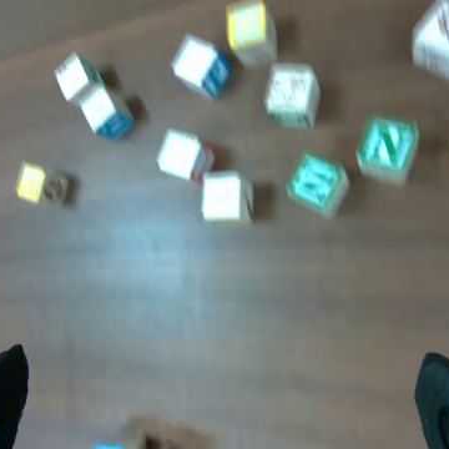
If y increases upward from the bottom of the image, is the y of the white cube at (293, 87) minus the y of the green cube at (318, 185) negative or positive?
positive
With the picture turned half a revolution, where would the white cube at (293, 87) lie relative to the gripper, right or left?
left
Would a small move of the gripper to the camera's left take it farther from the green cube at (318, 185)?
yes
Turning the image 90 degrees counterclockwise, in which half would the white cube at (293, 87) land, bottom or top?
top
Would cropping away the right half of the photo leave the green cube at (318, 185) in it?
no
